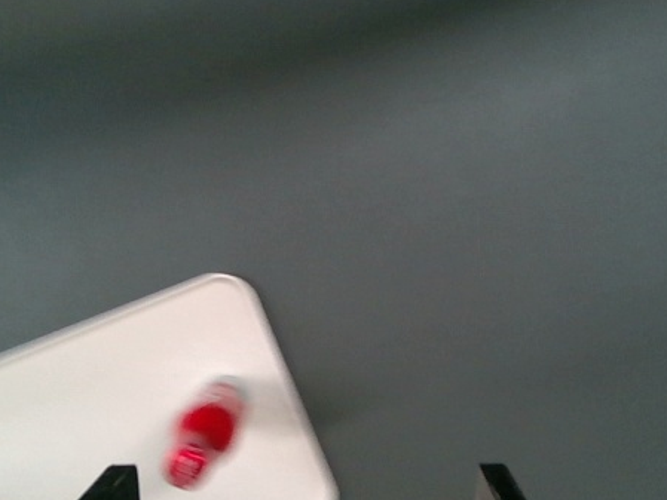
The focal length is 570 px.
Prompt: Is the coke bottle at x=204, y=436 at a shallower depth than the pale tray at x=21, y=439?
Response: yep

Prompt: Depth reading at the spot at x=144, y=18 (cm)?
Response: 55.2

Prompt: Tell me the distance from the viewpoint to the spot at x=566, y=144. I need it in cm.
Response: 58.7

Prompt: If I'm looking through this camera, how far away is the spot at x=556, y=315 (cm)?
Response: 58.1

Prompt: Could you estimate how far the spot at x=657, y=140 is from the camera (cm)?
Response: 59.6

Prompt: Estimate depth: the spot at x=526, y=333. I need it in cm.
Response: 57.8

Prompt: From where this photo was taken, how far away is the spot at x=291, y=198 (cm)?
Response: 56.0

